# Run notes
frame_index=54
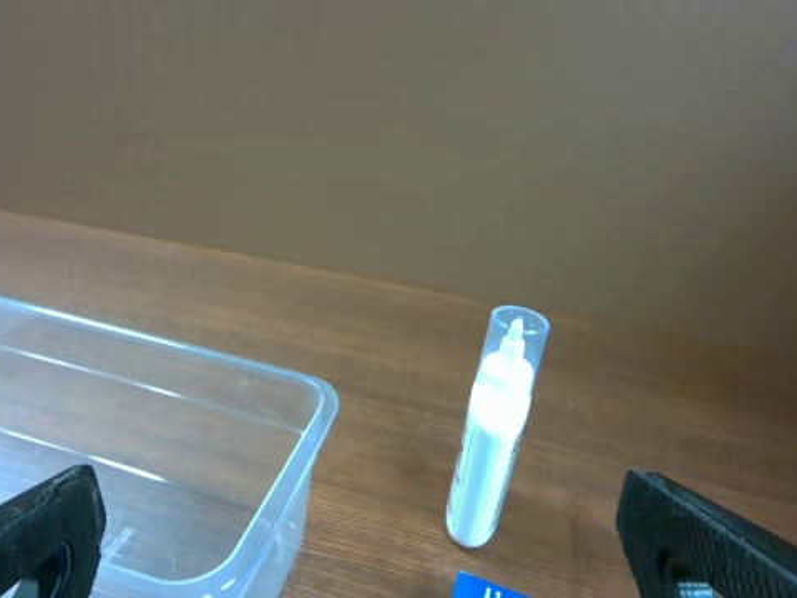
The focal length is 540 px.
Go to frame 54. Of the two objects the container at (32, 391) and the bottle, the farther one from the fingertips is the container.
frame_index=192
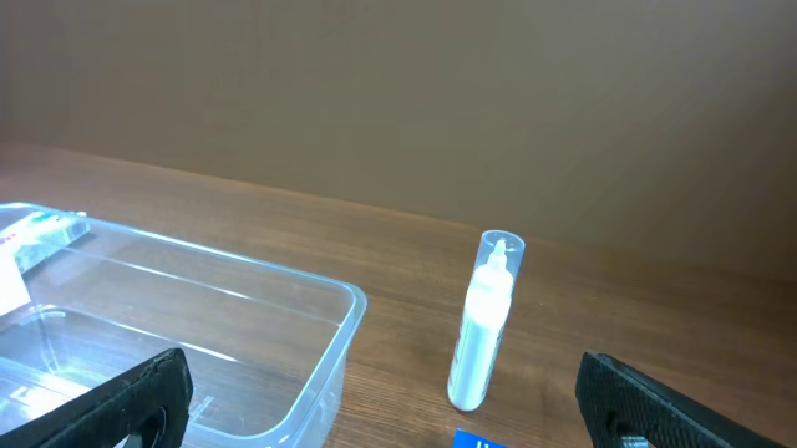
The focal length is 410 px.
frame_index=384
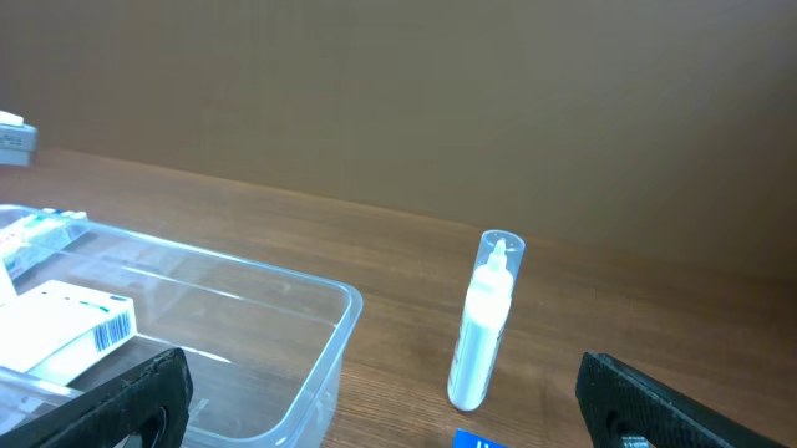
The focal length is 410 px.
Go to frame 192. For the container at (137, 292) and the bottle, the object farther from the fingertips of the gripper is the container.
